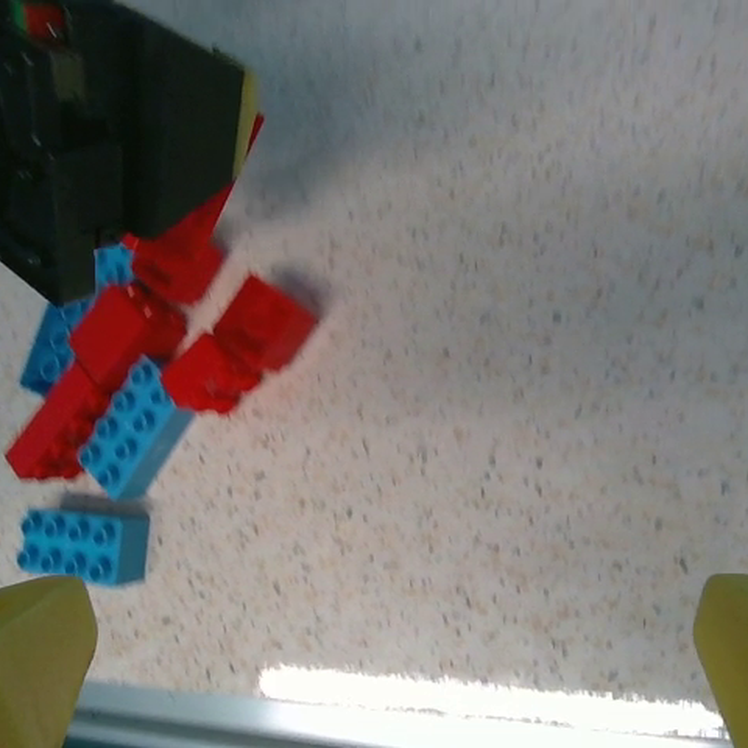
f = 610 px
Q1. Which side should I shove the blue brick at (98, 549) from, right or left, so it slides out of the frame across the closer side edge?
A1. right

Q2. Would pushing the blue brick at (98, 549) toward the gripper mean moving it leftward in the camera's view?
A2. no

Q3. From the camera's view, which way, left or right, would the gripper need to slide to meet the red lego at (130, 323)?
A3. left

